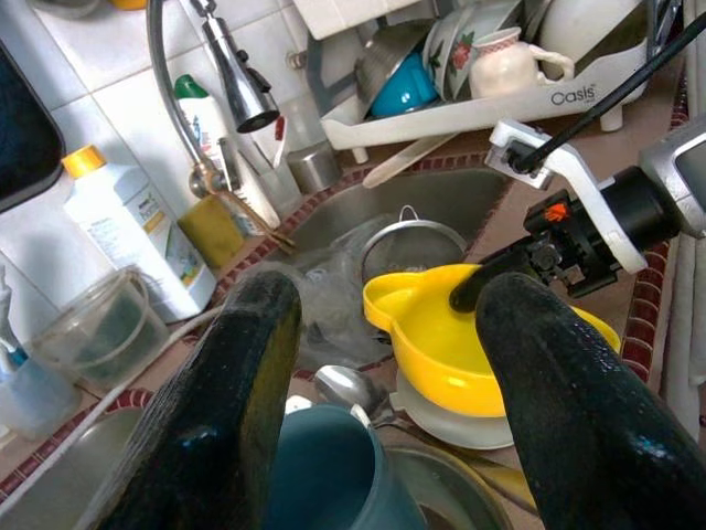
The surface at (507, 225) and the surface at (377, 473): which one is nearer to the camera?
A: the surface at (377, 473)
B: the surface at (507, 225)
A
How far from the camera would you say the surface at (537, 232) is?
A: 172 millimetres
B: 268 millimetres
B
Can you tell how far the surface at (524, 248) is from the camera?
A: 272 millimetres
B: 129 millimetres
A
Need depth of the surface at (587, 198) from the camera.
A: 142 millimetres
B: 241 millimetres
B
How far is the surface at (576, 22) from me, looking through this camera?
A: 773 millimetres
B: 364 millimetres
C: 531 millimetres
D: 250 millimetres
C
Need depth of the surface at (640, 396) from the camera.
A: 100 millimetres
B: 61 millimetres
B
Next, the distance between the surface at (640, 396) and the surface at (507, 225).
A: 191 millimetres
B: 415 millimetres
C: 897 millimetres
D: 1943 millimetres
B
